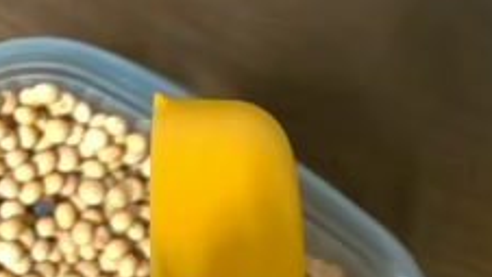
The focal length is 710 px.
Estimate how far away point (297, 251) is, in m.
0.135
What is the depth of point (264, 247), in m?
0.131
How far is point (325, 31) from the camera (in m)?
0.283
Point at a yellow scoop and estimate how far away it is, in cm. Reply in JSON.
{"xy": [225, 186], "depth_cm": 13.2}
